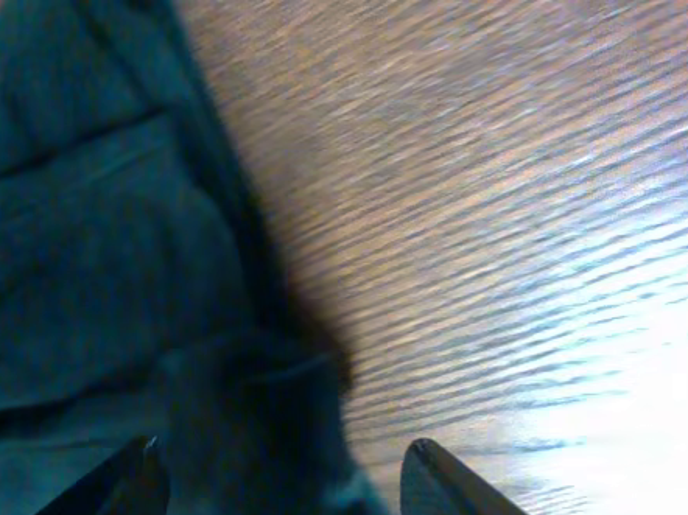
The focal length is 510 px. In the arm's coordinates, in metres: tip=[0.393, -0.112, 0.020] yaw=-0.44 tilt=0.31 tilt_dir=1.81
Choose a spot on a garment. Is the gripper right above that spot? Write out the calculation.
Garment: at (33, 271)
Going straight down, the gripper lands at: (304, 404)
Offset right in the picture ≈ -0.070 m
Offset up in the picture ≈ 0.029 m
Picture right, in the arm's axes = (cos(yaw), sin(yaw)) = (cos(-0.44), sin(-0.44)) = (0.905, -0.426)
Picture up, in the arm's axes = (-sin(yaw), cos(yaw)) = (0.426, 0.905)
Move = offset right * picture right + offset up * picture up = -0.070 * (0.905, -0.426) + 0.029 * (0.426, 0.905) = (-0.051, 0.056) m
Goal = tip + move = (0.393, -0.112) + (-0.051, 0.056) = (0.342, -0.056) m
Distance to move = sqrt((-0.051)^2 + 0.056^2) = 0.076 m
Lined up (within 0.02 m)? 0.076 >= 0.02, so no
